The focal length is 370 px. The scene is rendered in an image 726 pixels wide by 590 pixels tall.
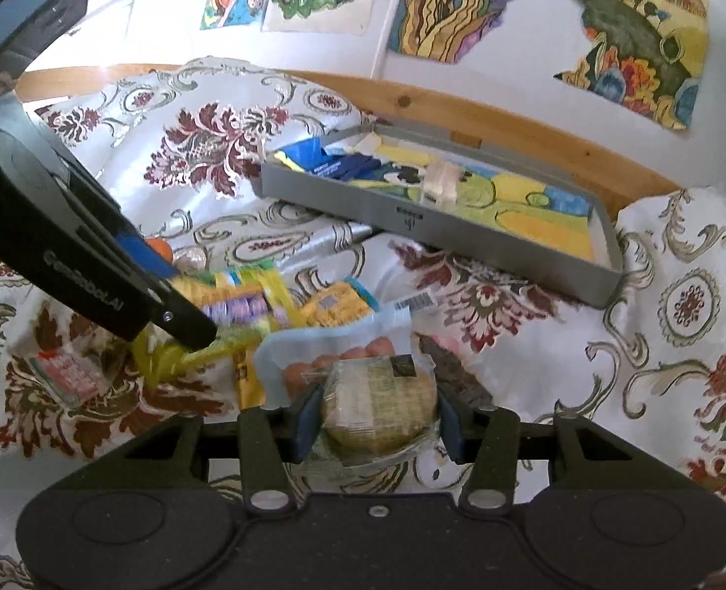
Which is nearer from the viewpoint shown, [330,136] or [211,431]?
[211,431]

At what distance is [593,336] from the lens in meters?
0.228

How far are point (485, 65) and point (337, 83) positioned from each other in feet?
0.809

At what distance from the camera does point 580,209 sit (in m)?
0.422

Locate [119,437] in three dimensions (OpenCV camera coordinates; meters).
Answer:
(-0.120, 0.068, 0.142)

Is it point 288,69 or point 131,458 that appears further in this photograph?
point 288,69

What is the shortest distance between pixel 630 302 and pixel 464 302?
0.465ft

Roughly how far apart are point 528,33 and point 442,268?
0.472 metres

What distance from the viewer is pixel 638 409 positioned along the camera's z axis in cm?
18.9

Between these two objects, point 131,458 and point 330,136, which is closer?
point 131,458

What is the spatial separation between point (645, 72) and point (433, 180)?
1.428ft

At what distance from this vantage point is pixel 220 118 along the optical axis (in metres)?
0.413

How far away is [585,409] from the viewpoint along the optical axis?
19.8 cm

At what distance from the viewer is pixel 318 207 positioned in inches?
13.71

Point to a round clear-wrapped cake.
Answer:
(381, 402)

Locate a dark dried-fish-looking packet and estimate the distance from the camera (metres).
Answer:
[455,374], 0.218 metres

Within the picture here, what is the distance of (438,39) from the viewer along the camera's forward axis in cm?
51.1

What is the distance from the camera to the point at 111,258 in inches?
3.90

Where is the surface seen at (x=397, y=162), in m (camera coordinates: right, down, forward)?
(0.046, -0.182, 0.484)
